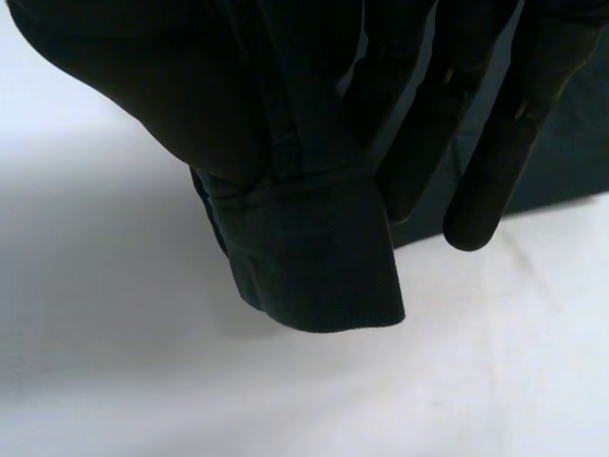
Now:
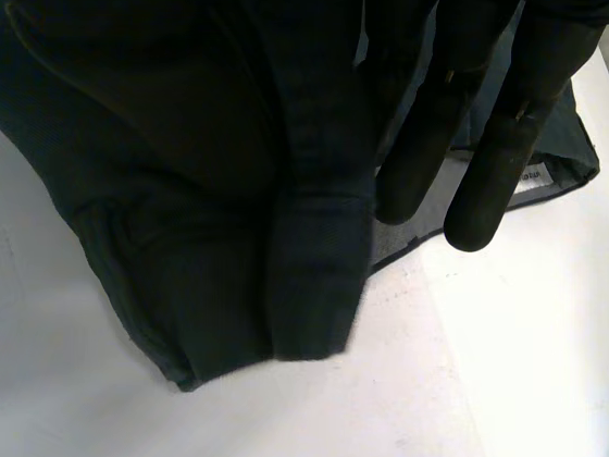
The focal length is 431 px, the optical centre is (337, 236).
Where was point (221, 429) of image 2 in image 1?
[317, 357]
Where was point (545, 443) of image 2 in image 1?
[568, 455]
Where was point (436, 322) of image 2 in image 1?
[488, 329]
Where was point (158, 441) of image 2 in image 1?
[280, 352]
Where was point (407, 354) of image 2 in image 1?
[457, 346]
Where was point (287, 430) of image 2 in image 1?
[358, 371]
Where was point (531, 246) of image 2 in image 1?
[597, 288]
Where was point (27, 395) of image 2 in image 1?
[218, 304]
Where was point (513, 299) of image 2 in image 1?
[566, 329]
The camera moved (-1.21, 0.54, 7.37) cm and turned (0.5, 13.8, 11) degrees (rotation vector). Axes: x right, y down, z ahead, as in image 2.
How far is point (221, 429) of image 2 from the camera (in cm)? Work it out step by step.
In image 1: (317, 357)
Lens distortion: small
Corrected for the turn = (317, 357) rotated by (-0.5, -13.8, -11) degrees = (235, 377)
Disparity in y = 377 - 429 = -52 px
Pixels from centre = 377 - 236 = 141 px
Depth = (focal length * move down - pixels from centre * move ahead) / disparity = (431 * 0.54 - 141 * 7.37) / (-52) = (232.74 - 1039.17) / (-52) = -806.43 / (-52) = 15.5 cm
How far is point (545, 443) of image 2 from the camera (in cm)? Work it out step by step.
In image 1: (568, 455)
Lens distortion: small
Corrected for the turn = (568, 455) rotated by (-0.5, -13.8, -11) degrees = (482, 403)
Disparity in x = 482 - 545 = -63 px
Pixels from centre = 482 - 337 = 145 px
Depth = (focal length * move right - pixels from centre * move ahead) / disparity = (431 * (-1.21) - 145 * 7.37) / (-63) = (-521.51 - 1068.65) / (-63) = -1590.16 / (-63) = 25.2 cm
